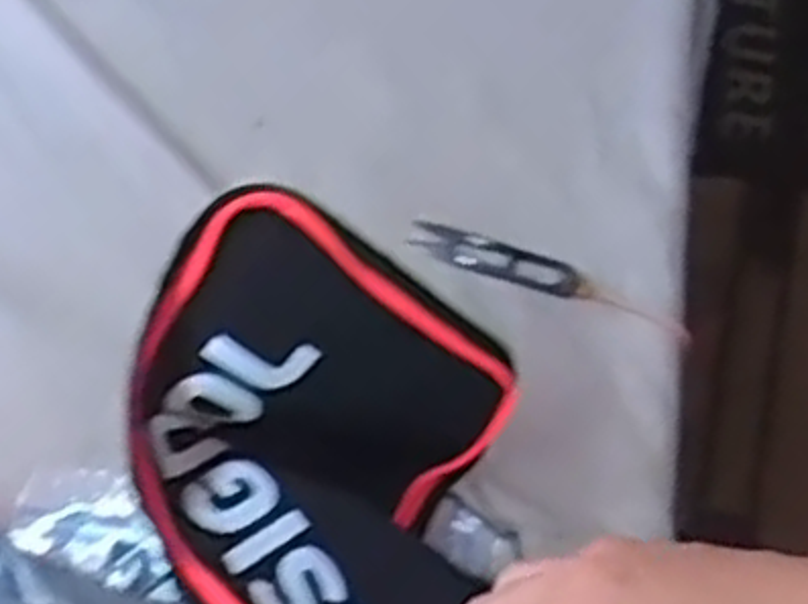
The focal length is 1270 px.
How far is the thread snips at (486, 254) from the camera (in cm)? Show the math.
Edge pixels: (412, 233), (585, 284)
Physical span ≈ 10.2 cm
Apparent span = √((585 − 412)² + (284 − 233)²) = 180 px
Depth = focal length × physical span ÷ apparent span = 1270 × 10.2 ÷ 180 = 72.0 cm
